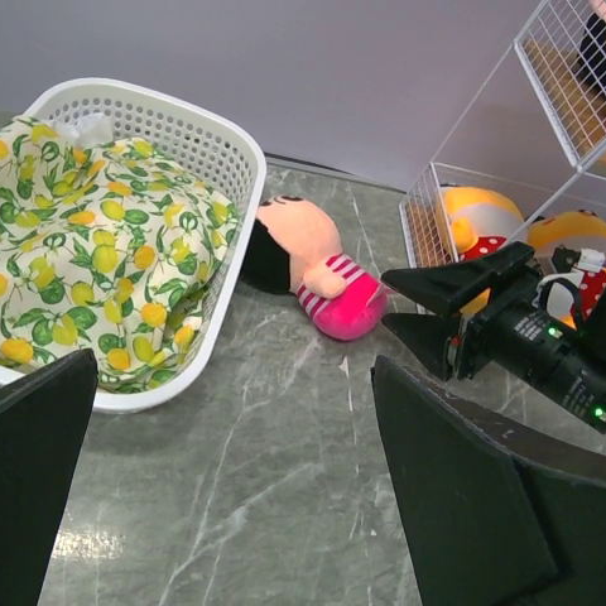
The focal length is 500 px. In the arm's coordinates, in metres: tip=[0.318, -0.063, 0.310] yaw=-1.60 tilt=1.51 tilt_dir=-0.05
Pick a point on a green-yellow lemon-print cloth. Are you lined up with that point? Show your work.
Green-yellow lemon-print cloth: at (62, 246)
Spot straight below the gripper: (142, 543)
Error right in the image ≈ -0.101 m
Error up in the image ≈ 0.193 m
Image right, in the arm's axes = (cos(yaw), sin(yaw)) = (cos(-1.60), sin(-1.60)) = (-0.029, -1.000)
Image up, in the arm's axes = (-sin(yaw), cos(yaw)) = (1.000, -0.029)
Move = error right × image right + error up × image up = -0.101 × (-0.029, -1.000) + 0.193 × (1.000, -0.029) = (0.196, 0.095) m
Target = tip + move = (0.318, -0.063) + (0.196, 0.095) = (0.514, 0.032) m
Distance to move = √(0.196² + 0.095²) = 0.218 m
Lined up (within 0.02 m)? 0.218 ≥ 0.02, so no
